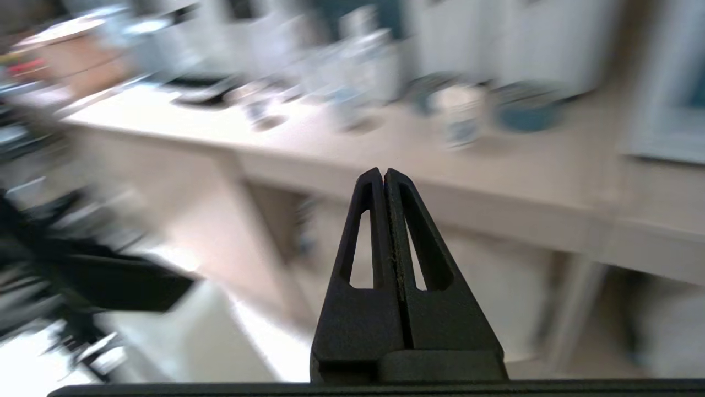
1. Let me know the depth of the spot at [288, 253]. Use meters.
I'd say 1.213 m.
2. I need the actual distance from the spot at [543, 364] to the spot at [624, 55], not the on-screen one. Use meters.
Approximately 0.703 m.
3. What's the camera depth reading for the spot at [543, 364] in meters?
It's about 0.822 m away.
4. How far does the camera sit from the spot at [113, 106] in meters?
About 1.293 m from the camera.
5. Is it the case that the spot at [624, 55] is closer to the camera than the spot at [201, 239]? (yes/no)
yes
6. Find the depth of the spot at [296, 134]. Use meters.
Around 0.877 m.
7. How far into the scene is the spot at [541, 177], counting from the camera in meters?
Maybe 0.587 m.
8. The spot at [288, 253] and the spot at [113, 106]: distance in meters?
They're about 0.831 m apart.
